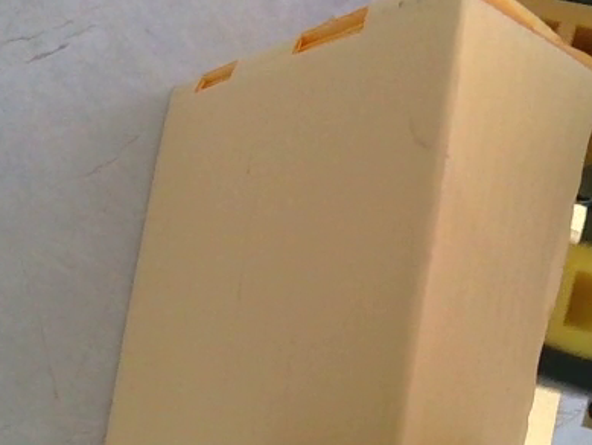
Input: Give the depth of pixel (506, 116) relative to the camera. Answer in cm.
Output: Approximately 8.0 centimetres.
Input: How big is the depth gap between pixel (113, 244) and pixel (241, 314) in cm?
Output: Something like 4.9 centimetres.
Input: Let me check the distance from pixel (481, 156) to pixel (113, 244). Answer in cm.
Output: It comes to 10.4 centimetres.
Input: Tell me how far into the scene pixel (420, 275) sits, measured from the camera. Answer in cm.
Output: Approximately 7.3 centimetres.
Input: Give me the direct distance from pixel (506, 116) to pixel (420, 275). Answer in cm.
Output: I'd say 2.6 centimetres.
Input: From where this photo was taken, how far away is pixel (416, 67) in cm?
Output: Roughly 7.9 centimetres from the viewpoint.
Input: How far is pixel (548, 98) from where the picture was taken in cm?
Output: It's roughly 8.6 centimetres from the lens.
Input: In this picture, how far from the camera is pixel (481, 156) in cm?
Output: Roughly 7.8 centimetres.
